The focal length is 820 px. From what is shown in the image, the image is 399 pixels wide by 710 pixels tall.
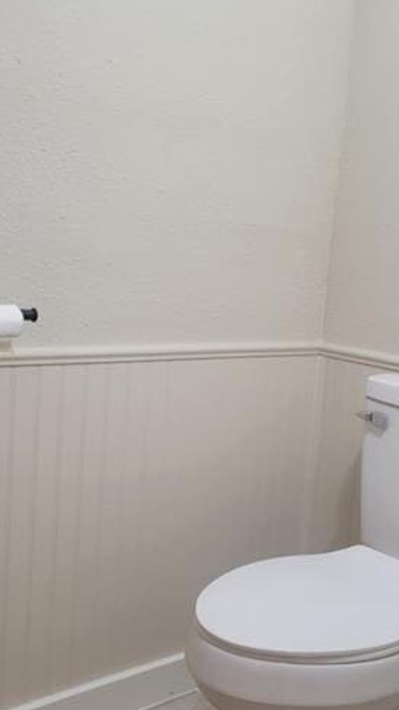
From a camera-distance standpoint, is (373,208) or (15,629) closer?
(15,629)

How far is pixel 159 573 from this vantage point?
189 cm

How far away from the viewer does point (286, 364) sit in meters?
2.05

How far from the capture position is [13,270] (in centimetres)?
155

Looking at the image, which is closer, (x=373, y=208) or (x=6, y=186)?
(x=6, y=186)

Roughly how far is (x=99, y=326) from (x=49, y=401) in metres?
0.19

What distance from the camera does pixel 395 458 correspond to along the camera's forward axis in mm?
1713

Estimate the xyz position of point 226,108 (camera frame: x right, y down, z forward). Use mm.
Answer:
(59, -541, 1822)

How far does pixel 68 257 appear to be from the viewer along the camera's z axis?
5.32ft

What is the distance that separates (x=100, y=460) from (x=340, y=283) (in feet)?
2.53

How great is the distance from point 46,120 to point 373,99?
0.83m

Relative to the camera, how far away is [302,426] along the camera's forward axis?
2.12 meters

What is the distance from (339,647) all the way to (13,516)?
0.69 meters

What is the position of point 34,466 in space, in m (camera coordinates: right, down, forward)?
(-0.33, 0.22, 1.63)

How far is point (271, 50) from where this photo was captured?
1.88 meters

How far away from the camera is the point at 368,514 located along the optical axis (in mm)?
1779

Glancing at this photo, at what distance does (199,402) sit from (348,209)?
2.02 ft

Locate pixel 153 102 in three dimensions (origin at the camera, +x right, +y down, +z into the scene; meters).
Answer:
(-0.09, -0.52, 1.70)

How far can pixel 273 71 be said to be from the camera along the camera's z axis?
189 cm

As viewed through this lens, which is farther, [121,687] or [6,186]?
[121,687]

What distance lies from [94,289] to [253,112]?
57cm
